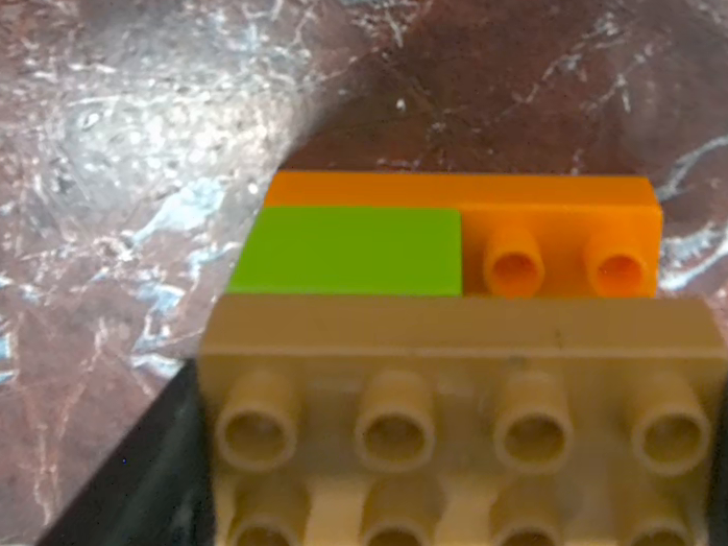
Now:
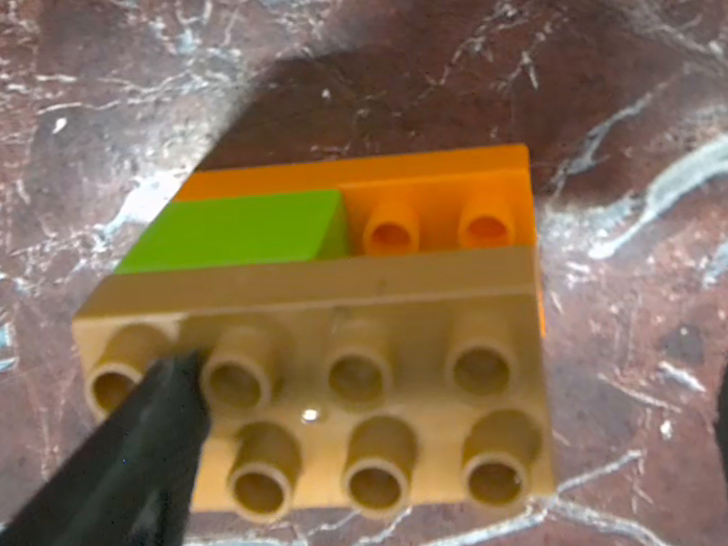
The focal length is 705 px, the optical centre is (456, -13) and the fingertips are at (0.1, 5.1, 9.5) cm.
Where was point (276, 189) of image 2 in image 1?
[391, 205]
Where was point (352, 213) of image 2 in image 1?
[470, 239]
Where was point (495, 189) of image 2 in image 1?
[628, 226]
